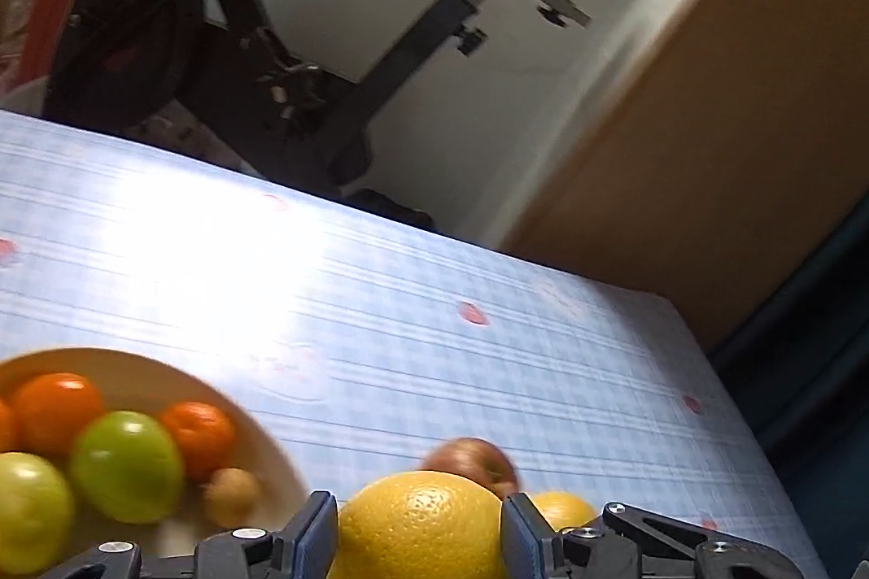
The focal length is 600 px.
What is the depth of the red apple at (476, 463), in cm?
29.7
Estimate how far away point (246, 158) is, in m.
1.02
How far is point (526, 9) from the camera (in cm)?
100.0
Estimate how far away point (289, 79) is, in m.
0.75
